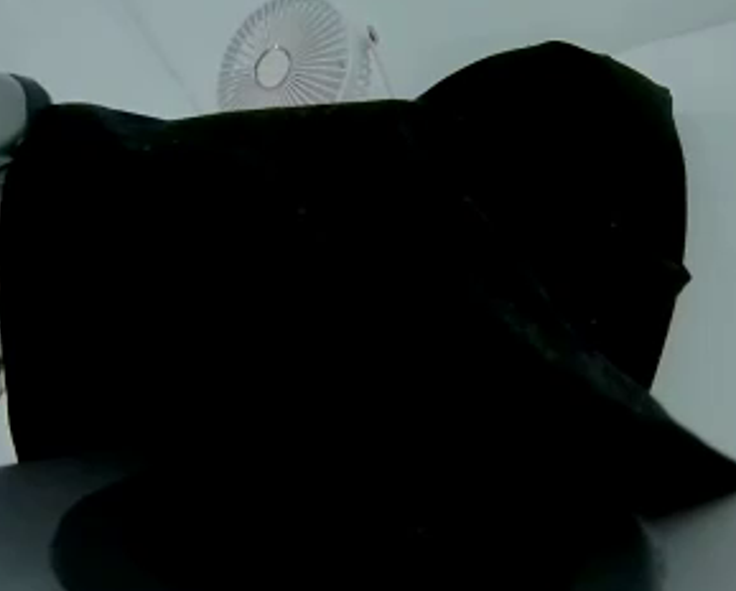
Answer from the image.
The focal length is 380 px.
Find the distance between the point at <327, 19> and the point at <171, 59>. I need it in metres. Reply in plain English.

The distance separating the point at <327, 19> and the point at <171, 59> is roughly 0.327 m.

Depth of the point at <133, 3> from the viewer? I need it in metres. Reply in plain English.

Measured from the camera, the point at <133, 3> is 0.382 m away.

What is the depth value of the point at <248, 80>? I need it in metres. Reply in plain English.

The point at <248, 80> is at a depth of 0.297 m.

From the camera, how far is the point at <171, 59>? I need it in metres. Reply in plain English.

Seen from the camera, the point at <171, 59> lies at a depth of 0.444 m.

Let me check the distance from the point at <133, 3> to the point at <245, 34>. I need it in metres. Reply in plain English.

The straight-line distance between the point at <133, 3> and the point at <245, 34> is 0.272 m.

Could you tell me how far apart the point at <194, 92> and the point at <345, 36> really are? I need it in metres. Reply in plain English.

As the crow flies, the point at <194, 92> to the point at <345, 36> is 0.338 m.

Find the depth of the point at <345, 36>. I need it in metres. Reply in plain English.

Looking through the camera, the point at <345, 36> is about 0.256 m away.

